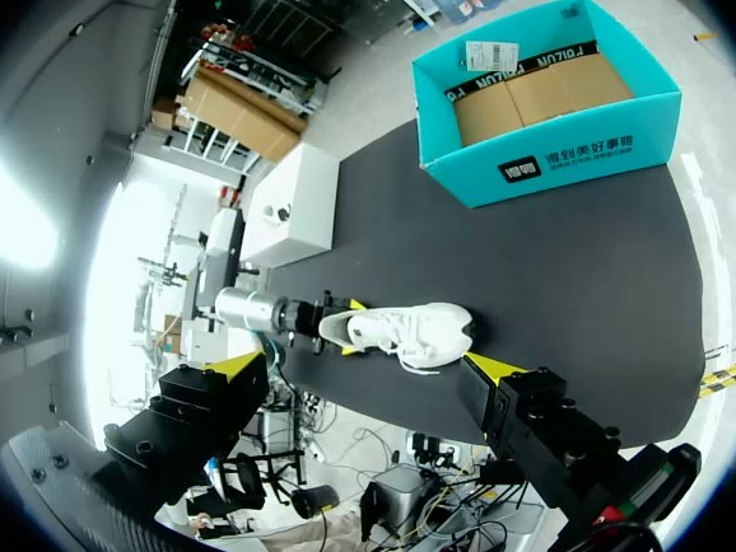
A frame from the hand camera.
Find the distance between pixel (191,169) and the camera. 403 centimetres
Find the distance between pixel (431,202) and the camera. 52 centimetres
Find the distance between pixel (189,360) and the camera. 318 centimetres
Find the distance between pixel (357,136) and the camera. 219 centimetres
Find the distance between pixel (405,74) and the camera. 188 centimetres
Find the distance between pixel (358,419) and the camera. 155 centimetres
